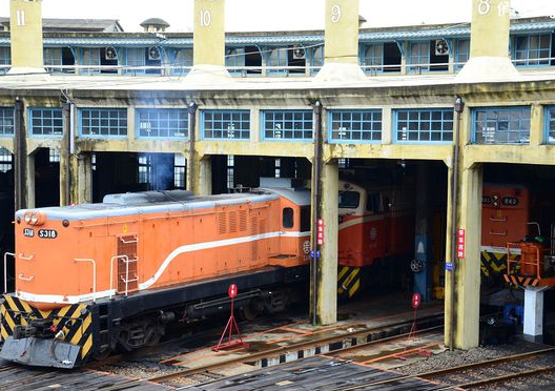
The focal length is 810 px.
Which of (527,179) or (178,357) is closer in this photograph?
(178,357)

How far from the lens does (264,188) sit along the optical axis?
2265cm

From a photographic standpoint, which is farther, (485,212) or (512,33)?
(512,33)

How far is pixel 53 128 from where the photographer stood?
79.8ft

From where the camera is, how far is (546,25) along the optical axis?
29.9 m

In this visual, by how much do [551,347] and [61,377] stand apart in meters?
11.2

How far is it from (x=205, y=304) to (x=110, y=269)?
2.81 metres

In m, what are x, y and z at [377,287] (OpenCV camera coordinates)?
(3.32, 3.04, 26.70)

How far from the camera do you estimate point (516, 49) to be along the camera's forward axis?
31981 mm

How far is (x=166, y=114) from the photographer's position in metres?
23.3

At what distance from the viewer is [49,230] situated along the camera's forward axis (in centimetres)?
1653

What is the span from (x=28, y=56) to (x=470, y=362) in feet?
58.0

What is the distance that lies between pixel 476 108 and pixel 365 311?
25.2ft

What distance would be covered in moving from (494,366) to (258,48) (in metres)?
23.1

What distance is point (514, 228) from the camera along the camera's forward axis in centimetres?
2288

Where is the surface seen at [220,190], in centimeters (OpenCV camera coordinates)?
(-220, -18, 3104)

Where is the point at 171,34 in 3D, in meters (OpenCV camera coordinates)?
(-4.83, -7.38, 37.08)

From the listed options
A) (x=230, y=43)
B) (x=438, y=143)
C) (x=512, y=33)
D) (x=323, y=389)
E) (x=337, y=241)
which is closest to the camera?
(x=323, y=389)

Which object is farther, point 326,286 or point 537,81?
point 326,286

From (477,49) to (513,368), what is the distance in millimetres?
7758

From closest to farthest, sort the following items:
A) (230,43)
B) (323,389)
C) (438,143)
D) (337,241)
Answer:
(323,389) → (438,143) → (337,241) → (230,43)

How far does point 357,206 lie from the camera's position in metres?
23.9

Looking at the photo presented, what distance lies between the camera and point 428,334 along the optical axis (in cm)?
2049
